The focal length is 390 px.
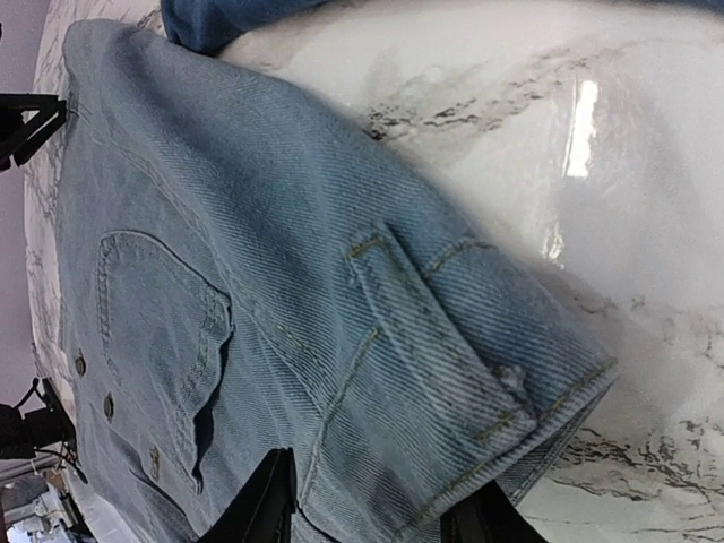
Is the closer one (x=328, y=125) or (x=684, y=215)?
(x=684, y=215)

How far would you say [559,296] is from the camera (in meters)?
0.088

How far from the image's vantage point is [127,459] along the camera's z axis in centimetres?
25.8

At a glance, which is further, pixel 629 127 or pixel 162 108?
pixel 162 108

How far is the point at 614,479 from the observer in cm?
8.1

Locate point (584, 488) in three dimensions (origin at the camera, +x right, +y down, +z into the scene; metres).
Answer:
(0.066, 0.063, 0.086)

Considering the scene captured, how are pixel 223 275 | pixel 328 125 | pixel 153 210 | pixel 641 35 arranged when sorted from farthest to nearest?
pixel 153 210, pixel 223 275, pixel 328 125, pixel 641 35

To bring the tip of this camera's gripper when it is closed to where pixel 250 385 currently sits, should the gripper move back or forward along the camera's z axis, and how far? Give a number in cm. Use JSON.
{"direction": "forward", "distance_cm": 5.2}

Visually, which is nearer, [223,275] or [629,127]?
[629,127]

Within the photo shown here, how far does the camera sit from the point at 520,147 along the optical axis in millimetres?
89

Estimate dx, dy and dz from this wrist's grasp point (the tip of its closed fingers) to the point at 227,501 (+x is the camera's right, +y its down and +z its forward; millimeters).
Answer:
(-65, 67, 75)

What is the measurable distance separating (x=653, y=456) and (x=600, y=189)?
0.072 meters

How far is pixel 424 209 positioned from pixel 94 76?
0.832 feet

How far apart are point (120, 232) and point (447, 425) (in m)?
0.211

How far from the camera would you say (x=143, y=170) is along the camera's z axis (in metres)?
0.181

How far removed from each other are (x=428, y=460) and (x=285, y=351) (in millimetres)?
60

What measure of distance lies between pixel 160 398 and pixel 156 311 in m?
0.051

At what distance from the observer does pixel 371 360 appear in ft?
0.290

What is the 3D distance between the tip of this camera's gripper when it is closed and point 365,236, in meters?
0.060

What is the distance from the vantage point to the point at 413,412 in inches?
3.09

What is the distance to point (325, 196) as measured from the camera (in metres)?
0.105

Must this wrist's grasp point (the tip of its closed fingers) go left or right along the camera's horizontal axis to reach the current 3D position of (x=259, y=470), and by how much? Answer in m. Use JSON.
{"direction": "left", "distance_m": 0.023}

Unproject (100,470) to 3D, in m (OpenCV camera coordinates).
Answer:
(-0.277, 0.221, 0.327)

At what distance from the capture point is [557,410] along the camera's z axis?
0.221 feet

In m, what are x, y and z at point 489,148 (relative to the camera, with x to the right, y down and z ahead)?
(0.035, -0.031, 0.094)

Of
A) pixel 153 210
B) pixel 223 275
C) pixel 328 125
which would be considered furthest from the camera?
pixel 153 210

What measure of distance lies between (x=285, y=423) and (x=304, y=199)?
0.080 meters
